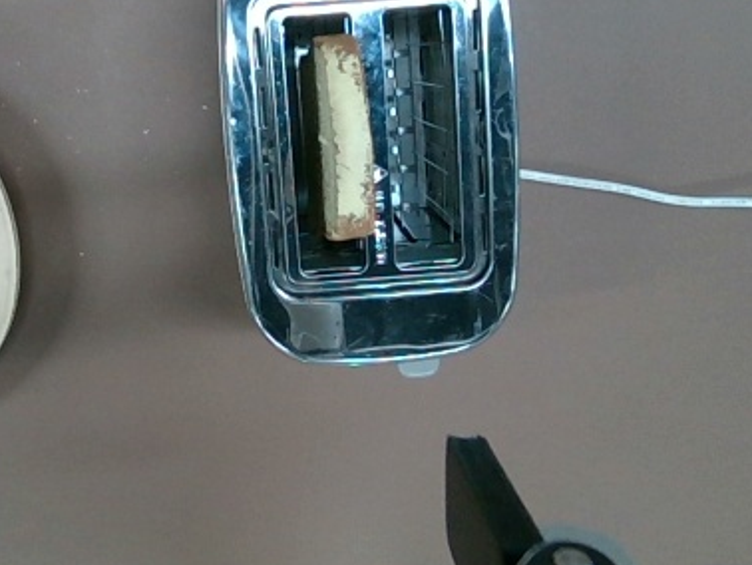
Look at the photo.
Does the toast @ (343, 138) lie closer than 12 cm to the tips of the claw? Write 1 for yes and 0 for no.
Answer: 0
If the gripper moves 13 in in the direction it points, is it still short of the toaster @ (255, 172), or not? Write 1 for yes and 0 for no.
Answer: 0
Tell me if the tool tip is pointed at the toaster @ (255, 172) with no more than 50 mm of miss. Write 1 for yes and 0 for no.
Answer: 1
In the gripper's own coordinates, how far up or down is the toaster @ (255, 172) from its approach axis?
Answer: up: 3.1 cm
